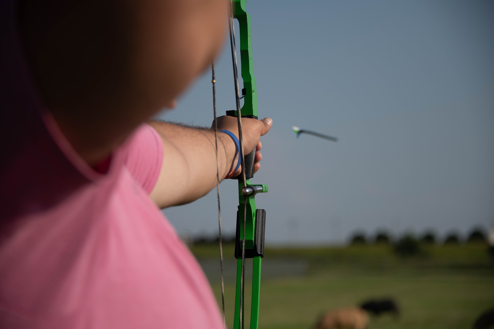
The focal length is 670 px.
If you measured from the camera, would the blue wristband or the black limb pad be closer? The blue wristband.
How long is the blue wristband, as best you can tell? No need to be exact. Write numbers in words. Six centimetres.
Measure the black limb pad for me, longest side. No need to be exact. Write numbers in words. Nine centimetres.
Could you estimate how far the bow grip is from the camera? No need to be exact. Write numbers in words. One hundred sixteen centimetres.
